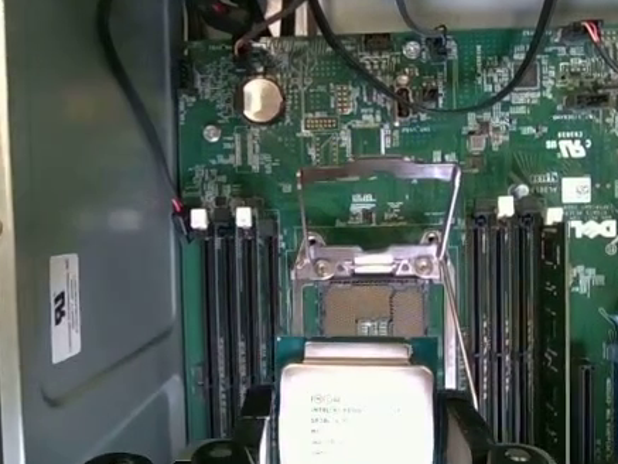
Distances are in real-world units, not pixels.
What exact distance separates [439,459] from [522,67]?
17.5cm

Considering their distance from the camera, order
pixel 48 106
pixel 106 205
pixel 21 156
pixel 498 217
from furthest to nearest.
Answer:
1. pixel 498 217
2. pixel 106 205
3. pixel 48 106
4. pixel 21 156

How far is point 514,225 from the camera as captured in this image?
25.1 centimetres

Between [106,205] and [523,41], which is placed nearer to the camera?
[106,205]

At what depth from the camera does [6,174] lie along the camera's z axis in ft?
0.38

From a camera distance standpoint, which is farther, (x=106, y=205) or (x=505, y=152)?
(x=505, y=152)

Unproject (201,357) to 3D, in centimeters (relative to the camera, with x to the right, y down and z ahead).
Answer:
(-5.2, 6.0, 26.7)

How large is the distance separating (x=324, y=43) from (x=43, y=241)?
164 mm

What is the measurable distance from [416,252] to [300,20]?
127 mm

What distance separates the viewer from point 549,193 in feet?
0.84

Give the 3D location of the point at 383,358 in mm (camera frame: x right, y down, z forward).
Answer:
(19, 33, 144)

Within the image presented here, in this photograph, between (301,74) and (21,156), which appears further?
(301,74)

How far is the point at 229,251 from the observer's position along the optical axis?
0.859 feet

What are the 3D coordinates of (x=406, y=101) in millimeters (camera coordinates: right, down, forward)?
(40, -54, 230)

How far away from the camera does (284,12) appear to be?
9.26 inches

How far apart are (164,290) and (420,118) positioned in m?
0.14

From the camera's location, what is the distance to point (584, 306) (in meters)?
0.26

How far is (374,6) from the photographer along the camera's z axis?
27.3 cm

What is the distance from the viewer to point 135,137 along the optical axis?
21.7 centimetres

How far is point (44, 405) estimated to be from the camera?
14.7 centimetres

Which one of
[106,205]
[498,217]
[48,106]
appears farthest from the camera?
[498,217]

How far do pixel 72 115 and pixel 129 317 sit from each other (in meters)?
0.08

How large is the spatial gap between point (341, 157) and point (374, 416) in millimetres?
150
